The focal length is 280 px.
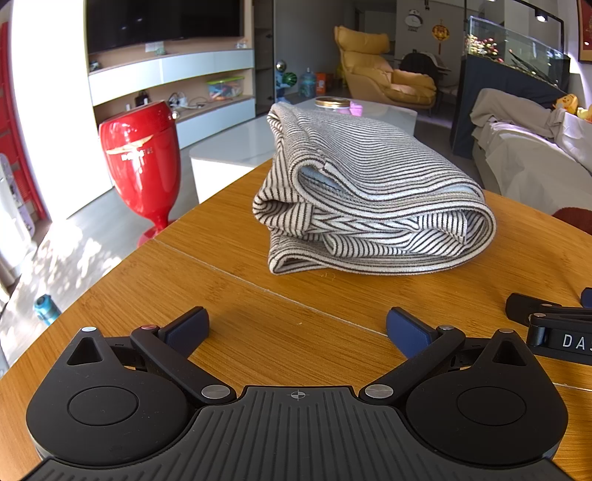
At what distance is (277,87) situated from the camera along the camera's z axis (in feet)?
9.555

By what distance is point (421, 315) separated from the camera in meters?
0.158

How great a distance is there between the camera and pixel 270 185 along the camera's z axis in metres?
0.152

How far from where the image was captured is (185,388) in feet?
0.199

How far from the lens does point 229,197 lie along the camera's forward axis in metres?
0.282

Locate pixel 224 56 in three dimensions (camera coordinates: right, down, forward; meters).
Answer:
(-0.652, -1.698, 2.019)

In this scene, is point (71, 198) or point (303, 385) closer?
point (303, 385)

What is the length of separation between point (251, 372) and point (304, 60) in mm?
4269

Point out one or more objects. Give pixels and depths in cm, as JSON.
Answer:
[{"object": "striped garment", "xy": [370, 207], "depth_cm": 15.9}, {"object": "wooden table", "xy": [259, 333], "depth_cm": 15.6}, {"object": "red vase", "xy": [142, 162], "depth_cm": 71.3}]

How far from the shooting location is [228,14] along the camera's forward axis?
1.858 meters

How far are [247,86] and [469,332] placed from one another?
2984 mm

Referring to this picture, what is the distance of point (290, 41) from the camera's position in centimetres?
293.5

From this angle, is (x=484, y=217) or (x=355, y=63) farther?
(x=355, y=63)

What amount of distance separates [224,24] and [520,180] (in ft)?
8.522

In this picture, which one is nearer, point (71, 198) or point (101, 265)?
point (101, 265)

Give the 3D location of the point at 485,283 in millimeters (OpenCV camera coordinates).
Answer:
(145, 30, 175)

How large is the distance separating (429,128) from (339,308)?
3137 mm

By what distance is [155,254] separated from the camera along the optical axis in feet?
0.693
